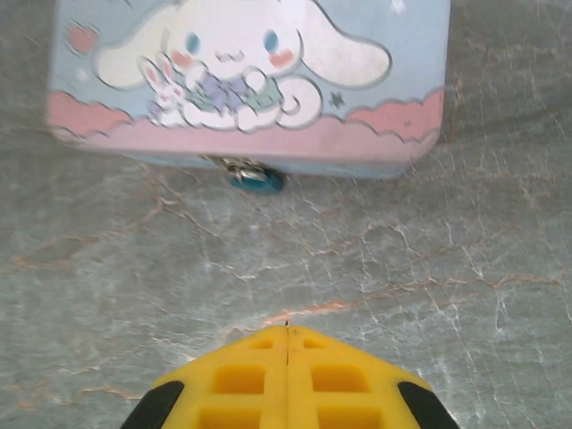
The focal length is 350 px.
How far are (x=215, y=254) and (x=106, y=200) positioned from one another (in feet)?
0.292

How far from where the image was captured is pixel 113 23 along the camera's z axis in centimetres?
15.7

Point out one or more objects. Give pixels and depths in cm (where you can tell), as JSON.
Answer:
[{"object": "key", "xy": [287, 327]}, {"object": "padlock", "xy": [257, 178], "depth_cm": 18.0}, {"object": "cartoon tin", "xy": [250, 80], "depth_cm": 14.2}]

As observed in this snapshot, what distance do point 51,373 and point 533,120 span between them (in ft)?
1.133

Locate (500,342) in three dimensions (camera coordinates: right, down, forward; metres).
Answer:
(0.113, 0.070, 0.185)

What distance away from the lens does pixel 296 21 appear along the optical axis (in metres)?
0.138

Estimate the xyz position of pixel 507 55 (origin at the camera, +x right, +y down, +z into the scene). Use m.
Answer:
(0.120, -0.086, 0.190)

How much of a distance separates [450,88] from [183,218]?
17.9 cm

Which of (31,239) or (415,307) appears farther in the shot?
(31,239)

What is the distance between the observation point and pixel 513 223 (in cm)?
18.6

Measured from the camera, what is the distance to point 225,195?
0.222 metres

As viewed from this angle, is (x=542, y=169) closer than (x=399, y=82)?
No

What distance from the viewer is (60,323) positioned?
0.800 ft

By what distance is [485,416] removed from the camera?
0.606ft

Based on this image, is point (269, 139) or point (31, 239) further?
point (31, 239)

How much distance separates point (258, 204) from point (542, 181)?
0.158m

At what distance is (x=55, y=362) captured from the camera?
0.243 meters

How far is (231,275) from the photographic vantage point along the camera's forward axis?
8.61 inches
